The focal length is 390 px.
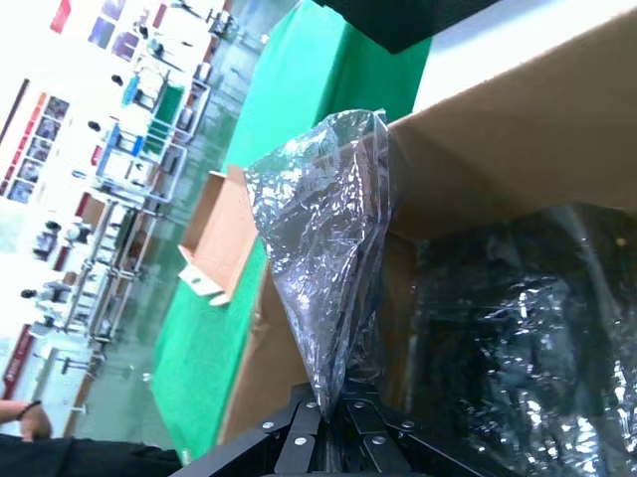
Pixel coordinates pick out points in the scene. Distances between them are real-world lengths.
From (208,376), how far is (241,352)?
0.434 feet

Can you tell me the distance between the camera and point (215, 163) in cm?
457.1

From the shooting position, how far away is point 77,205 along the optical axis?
5.951m

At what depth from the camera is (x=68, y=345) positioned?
19.115 feet

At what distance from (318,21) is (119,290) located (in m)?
5.765

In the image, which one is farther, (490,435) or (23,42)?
(23,42)

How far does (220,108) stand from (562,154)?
5.505m

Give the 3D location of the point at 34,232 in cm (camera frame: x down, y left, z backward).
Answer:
(-7.2, 418.7, -574.5)

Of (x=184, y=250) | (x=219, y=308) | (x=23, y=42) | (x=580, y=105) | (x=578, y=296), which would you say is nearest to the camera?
(x=580, y=105)

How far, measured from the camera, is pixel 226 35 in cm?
642.7

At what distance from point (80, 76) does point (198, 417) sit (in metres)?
6.811

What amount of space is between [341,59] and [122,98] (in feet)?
19.968

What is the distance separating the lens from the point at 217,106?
17.854 feet

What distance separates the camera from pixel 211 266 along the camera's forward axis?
2.948 ft

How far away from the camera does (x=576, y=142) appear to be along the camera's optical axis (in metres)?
0.175

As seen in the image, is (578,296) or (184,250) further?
(184,250)

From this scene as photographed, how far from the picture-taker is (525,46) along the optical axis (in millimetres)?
357

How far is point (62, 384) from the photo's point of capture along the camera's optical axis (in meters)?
5.723

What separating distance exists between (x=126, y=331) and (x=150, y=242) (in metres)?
1.350

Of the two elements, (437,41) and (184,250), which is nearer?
(437,41)

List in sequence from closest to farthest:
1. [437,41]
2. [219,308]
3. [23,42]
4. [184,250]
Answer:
[437,41]
[219,308]
[184,250]
[23,42]

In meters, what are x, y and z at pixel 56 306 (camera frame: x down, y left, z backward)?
(1.008, 3.749, -5.580)

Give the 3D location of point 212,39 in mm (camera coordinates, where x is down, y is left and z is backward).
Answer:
(-3352, 1751, -6565)
